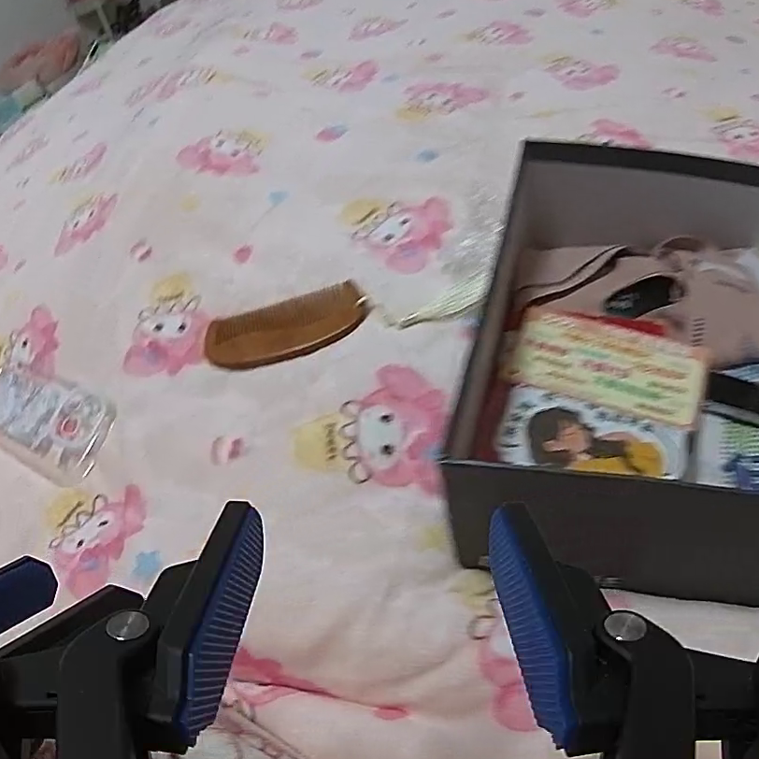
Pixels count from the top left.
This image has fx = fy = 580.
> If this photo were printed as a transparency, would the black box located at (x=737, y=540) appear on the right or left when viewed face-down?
Left.
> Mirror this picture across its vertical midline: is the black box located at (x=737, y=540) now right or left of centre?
Left.
